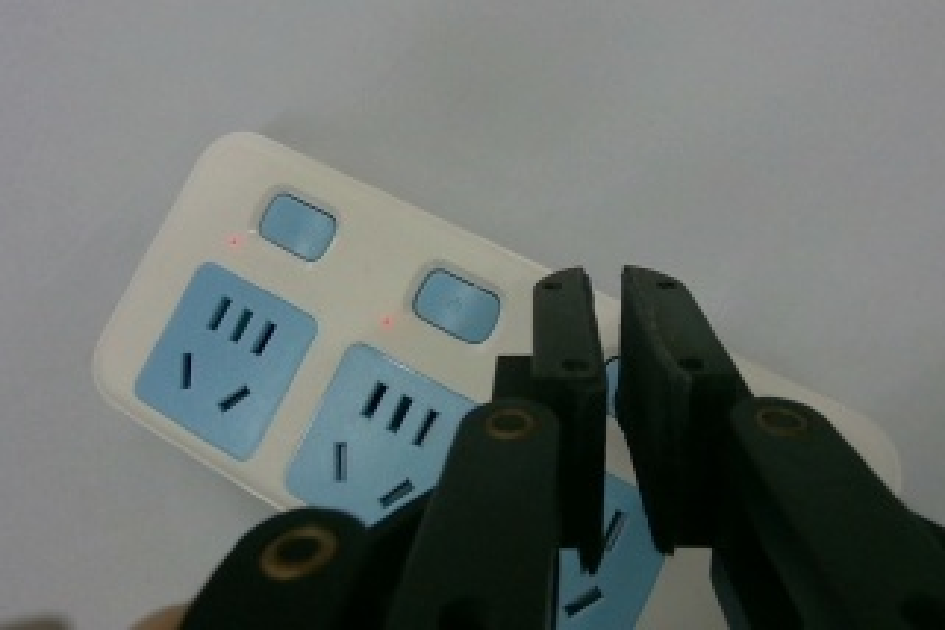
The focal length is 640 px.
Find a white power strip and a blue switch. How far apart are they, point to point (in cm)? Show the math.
White power strip: at (322, 313), depth ~ 14.0 cm
Blue switch: at (460, 307), depth ~ 13.6 cm
Gap across the image ~ 3.1 cm
Depth gap = 14.0 - 13.6 = 0.4 cm
Distance = sqrt(gap across the image**2 + depth gap**2) = sqrt(3.1**2 + 0.4**2) = 3.1 cm
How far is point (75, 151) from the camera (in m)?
0.20
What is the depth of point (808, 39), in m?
0.17
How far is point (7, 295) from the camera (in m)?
0.19
